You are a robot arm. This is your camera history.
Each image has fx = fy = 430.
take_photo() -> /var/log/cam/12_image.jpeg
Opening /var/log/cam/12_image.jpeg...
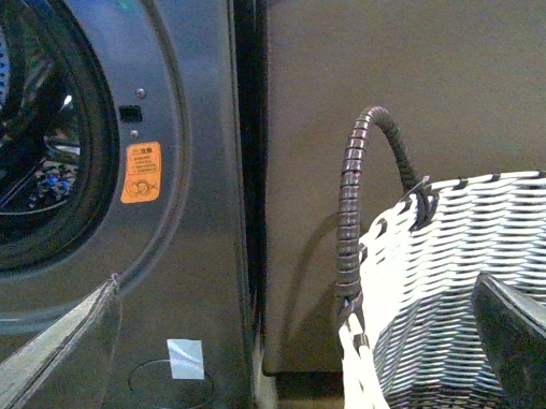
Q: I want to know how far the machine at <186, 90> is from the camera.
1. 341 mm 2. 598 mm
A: 1
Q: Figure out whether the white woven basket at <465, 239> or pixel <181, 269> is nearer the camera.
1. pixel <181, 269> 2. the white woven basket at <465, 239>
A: 2
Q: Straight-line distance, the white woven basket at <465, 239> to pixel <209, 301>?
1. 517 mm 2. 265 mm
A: 2
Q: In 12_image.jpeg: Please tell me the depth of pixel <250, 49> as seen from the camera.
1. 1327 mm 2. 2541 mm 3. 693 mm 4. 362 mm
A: 4
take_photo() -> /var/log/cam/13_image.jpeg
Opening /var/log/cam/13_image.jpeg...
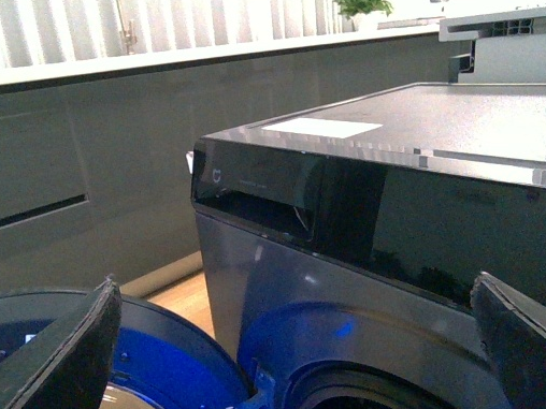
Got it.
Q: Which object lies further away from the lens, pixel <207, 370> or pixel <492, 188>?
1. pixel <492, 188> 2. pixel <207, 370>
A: 2
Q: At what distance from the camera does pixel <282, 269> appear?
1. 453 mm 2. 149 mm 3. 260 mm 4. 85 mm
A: 1
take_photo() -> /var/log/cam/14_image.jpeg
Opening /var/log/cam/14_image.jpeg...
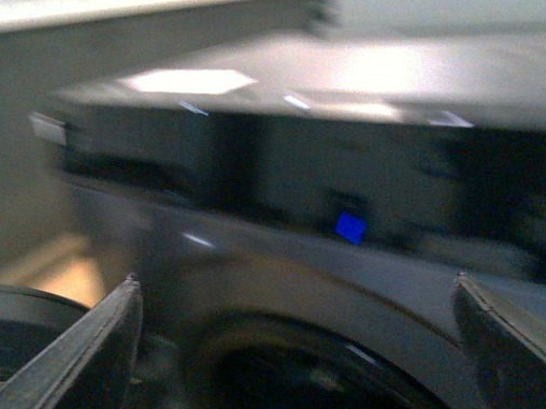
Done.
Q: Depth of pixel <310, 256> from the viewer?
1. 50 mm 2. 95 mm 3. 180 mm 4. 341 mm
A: 4
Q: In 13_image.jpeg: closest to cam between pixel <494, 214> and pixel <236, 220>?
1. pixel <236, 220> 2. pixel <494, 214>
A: 2
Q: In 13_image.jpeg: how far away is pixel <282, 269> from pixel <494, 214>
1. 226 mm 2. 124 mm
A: 1
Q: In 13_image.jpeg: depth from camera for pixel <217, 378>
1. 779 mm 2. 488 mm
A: 2
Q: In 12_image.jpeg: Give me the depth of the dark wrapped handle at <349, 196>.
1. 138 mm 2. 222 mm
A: 2
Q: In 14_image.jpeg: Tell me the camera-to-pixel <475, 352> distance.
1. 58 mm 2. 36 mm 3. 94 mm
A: 3
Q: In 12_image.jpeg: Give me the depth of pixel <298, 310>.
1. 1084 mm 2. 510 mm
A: 2
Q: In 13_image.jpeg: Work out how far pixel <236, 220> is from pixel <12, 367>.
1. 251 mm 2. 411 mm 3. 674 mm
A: 2
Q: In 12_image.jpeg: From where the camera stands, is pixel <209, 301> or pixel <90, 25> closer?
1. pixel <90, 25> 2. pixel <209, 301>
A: 1
